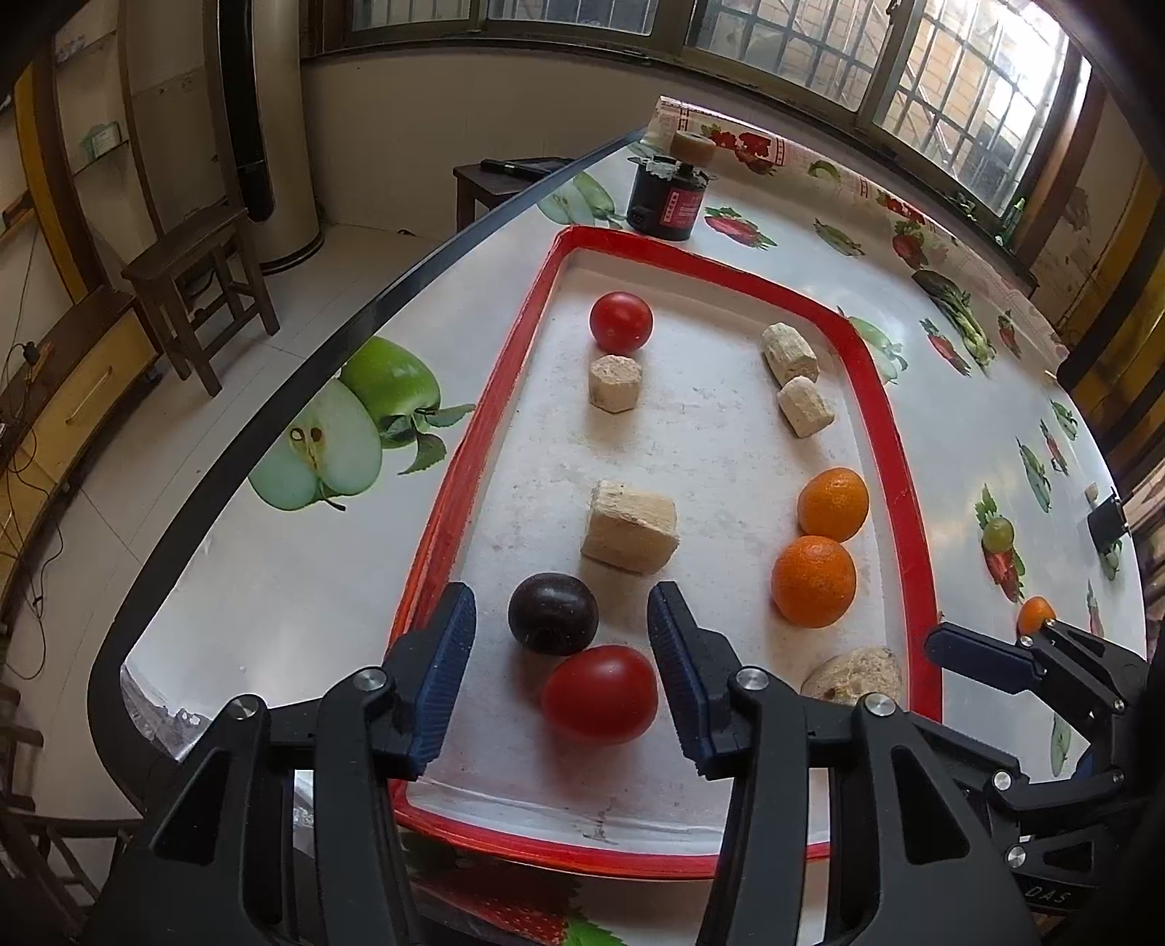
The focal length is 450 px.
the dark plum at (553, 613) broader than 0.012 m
yes

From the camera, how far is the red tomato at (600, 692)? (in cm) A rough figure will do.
approximately 11 cm

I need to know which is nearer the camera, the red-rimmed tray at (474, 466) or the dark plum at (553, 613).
the dark plum

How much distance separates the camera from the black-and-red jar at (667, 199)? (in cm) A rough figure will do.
approximately 29 cm

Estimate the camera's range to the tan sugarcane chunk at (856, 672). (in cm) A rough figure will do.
approximately 12 cm

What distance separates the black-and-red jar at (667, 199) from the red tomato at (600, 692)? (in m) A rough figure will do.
approximately 0.33 m

